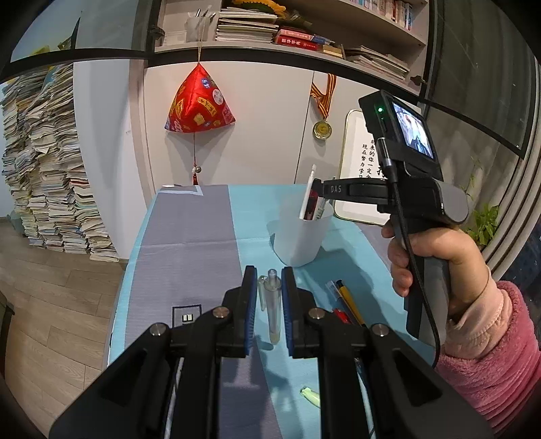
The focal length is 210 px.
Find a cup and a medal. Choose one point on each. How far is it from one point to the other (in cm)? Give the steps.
Cup: at (297, 238), depth ≈ 27.9 cm
Medal: at (322, 130), depth ≈ 63.2 cm
Gap across the image ≈ 35.2 cm
Depth gap = 63.2 - 27.9 = 35.3 cm
Straight-line distance = sqrt(gap across the image^2 + depth gap^2) = sqrt(35.2^2 + 35.3^2) = 49.9 cm
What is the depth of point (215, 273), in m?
0.29
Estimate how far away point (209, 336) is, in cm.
6.0
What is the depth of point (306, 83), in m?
0.54
